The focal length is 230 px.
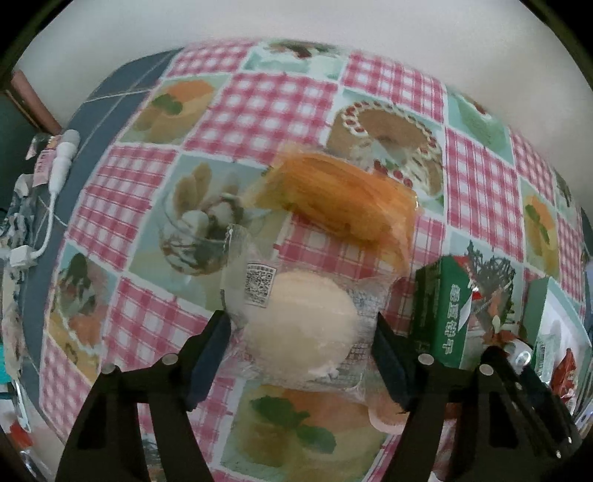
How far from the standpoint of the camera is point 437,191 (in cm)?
16.3

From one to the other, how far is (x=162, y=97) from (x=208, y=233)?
0.714ft

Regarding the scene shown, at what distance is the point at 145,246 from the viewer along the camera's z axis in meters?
0.154

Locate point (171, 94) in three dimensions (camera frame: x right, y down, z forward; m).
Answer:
(-0.155, -0.199, 0.200)

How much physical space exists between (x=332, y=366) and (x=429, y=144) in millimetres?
209

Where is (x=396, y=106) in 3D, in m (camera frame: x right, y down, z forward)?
(0.103, -0.151, 0.180)

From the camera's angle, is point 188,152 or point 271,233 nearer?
point 271,233

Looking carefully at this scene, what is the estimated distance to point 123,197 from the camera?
0.166 m

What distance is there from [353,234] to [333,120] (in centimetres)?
11.7

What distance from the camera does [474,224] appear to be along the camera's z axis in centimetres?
15.6

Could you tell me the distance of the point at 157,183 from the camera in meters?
0.168

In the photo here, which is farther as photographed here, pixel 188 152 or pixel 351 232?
pixel 188 152

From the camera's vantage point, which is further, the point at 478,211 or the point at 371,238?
the point at 478,211

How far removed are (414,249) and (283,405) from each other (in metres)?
0.142

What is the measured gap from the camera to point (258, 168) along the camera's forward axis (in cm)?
16.9

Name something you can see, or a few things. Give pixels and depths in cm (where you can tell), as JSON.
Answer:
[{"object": "green packet", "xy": [445, 312], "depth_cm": 10.1}, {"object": "white cable", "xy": [56, 174]}, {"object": "clear-wrapped round white bun", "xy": [300, 330]}, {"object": "small pink jelly cup", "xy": [386, 415], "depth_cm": 10.2}, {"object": "orange-wrapped pastry", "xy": [345, 200], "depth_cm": 12.1}]

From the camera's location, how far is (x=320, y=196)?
0.126m

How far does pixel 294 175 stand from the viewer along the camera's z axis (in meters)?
0.122
